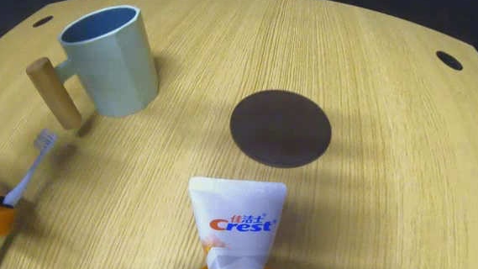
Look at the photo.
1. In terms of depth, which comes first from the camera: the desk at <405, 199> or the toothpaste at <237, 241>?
The toothpaste is closer.
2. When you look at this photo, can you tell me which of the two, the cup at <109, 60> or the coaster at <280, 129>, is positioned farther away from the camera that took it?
The coaster lies farther out.
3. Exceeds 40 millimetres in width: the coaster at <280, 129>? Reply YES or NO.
YES
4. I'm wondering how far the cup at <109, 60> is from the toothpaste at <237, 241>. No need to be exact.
About 171 millimetres apart.
